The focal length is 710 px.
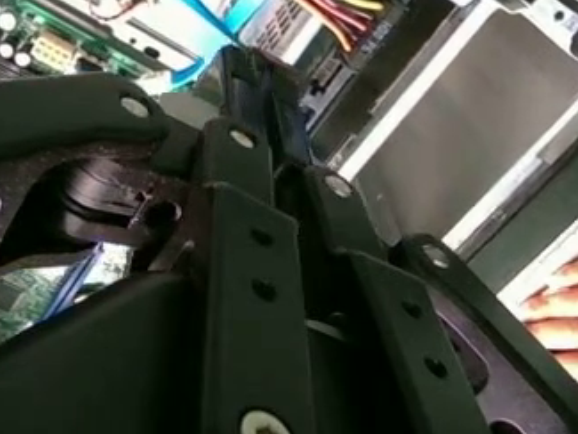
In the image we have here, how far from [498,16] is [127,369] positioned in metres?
0.285

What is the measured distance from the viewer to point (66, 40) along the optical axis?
34.1 cm

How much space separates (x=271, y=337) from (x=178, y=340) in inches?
0.45

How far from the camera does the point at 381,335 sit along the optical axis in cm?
9.2

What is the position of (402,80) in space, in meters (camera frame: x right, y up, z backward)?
(0.036, 0.044, -0.229)

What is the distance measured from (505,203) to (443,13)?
2.62 inches

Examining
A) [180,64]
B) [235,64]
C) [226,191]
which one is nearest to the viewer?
[226,191]

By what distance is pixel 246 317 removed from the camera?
0.261 ft

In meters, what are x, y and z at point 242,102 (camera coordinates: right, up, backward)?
(-0.010, 0.024, -0.144)

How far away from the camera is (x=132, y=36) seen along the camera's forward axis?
353mm

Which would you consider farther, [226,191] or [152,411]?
[226,191]

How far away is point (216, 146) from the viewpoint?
0.390 ft

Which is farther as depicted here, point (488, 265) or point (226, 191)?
point (488, 265)

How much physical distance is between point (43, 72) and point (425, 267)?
0.280 metres

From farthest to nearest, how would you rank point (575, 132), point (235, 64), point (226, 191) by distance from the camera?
1. point (575, 132)
2. point (235, 64)
3. point (226, 191)

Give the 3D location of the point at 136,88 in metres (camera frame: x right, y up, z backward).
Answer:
(-0.026, 0.022, -0.117)

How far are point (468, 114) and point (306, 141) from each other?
182 millimetres

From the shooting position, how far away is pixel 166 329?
8.3 centimetres

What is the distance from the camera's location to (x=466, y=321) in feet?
0.384

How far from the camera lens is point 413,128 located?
346mm

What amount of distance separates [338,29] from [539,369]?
0.416 feet

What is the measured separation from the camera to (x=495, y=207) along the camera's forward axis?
0.793 feet
